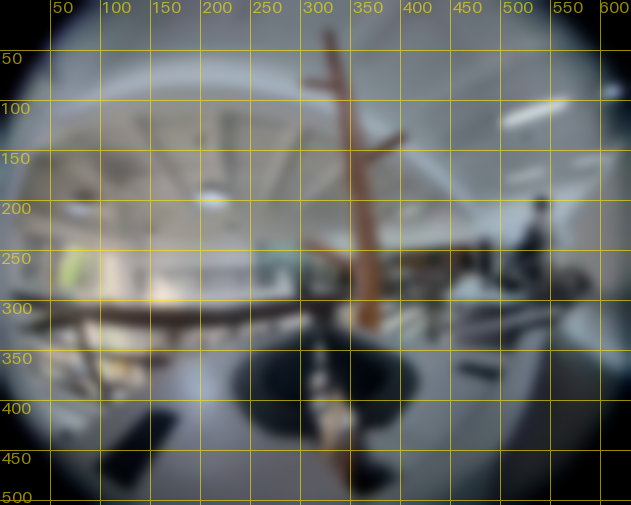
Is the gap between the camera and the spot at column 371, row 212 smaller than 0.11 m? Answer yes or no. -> No.
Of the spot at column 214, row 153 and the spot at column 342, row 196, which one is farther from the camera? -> The spot at column 342, row 196.
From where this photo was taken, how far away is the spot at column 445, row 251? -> About 4.43 m.
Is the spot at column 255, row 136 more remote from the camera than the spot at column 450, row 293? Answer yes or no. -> Yes.
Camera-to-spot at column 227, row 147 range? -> About 2.69 m.
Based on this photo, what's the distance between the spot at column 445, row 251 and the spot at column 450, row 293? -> About 4.62 m.
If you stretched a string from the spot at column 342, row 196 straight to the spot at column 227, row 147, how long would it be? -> About 4.14 m.
